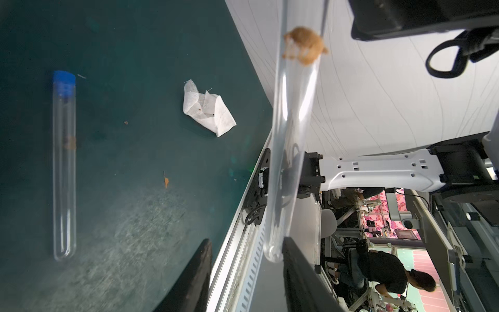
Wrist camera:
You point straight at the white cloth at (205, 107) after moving 70 millimeters left and 14 millimeters up.
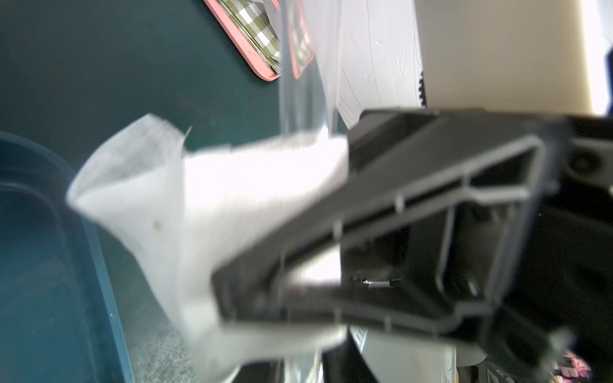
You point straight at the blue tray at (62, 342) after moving 193 millimeters left and 96 millimeters down.
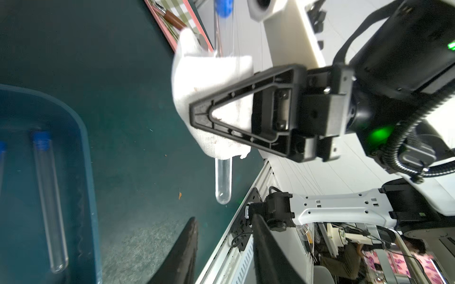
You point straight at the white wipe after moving 14 millimeters left and 76 millimeters up.
